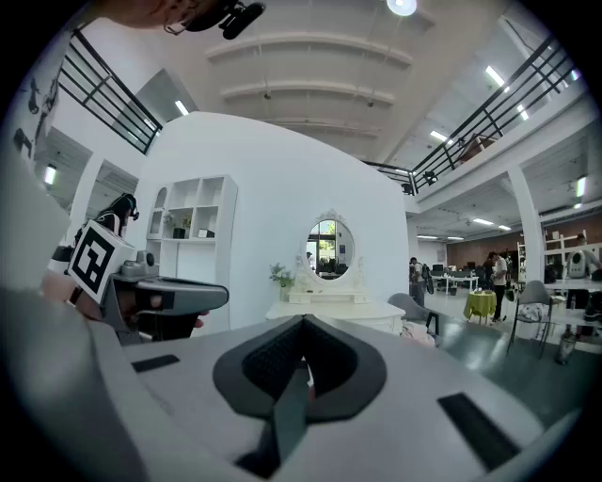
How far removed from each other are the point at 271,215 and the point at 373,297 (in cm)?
121.4

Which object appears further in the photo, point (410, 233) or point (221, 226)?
point (410, 233)

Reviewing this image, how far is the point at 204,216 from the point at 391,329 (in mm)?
1764

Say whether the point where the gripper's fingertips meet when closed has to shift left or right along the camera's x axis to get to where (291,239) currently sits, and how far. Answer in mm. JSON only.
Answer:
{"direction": "left", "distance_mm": 93}

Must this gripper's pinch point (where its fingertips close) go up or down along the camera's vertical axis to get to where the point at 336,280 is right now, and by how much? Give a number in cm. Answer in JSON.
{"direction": "down", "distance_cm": 25.2}

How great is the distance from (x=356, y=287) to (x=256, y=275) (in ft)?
2.91

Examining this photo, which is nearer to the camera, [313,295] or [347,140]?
[313,295]

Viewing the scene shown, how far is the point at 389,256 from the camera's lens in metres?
1.26

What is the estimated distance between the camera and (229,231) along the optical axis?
1.15 m

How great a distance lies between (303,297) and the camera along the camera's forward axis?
3.612ft

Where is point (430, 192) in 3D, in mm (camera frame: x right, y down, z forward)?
(2498, -1035, 2131)

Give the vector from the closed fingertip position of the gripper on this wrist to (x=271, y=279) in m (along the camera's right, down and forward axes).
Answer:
(-0.262, 0.237, 1.076)

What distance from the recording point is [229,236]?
3.841 ft

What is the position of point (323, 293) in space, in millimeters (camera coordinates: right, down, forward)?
(169, 400, 1142)

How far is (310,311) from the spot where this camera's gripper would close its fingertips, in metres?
0.90

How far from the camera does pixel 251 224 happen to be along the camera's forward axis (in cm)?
120.1

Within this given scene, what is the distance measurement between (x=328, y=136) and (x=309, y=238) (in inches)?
142.85

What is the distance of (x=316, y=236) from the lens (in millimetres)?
1252

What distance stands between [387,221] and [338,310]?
0.97 meters

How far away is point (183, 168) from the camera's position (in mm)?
1150

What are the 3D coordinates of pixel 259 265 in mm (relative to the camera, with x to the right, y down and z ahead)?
(-377, 179, 1190)

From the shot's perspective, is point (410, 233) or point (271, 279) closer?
point (271, 279)

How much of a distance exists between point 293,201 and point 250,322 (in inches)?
45.30

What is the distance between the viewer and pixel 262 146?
121.9 cm

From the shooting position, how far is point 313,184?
4.046 feet
